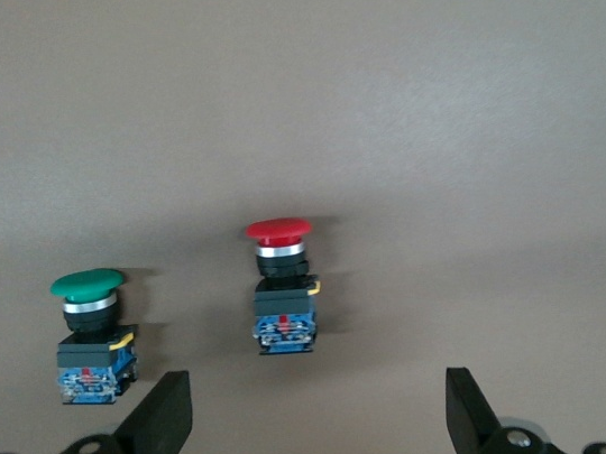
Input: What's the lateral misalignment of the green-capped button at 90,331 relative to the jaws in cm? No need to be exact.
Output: 14 cm left
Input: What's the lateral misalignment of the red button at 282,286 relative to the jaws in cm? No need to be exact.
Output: 3 cm left
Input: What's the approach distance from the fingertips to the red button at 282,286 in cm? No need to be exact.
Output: About 10 cm
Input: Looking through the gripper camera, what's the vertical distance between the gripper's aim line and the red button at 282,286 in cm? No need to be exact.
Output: 1 cm up
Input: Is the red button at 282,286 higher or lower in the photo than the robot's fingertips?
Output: Higher
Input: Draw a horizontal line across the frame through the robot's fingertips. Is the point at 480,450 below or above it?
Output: Below
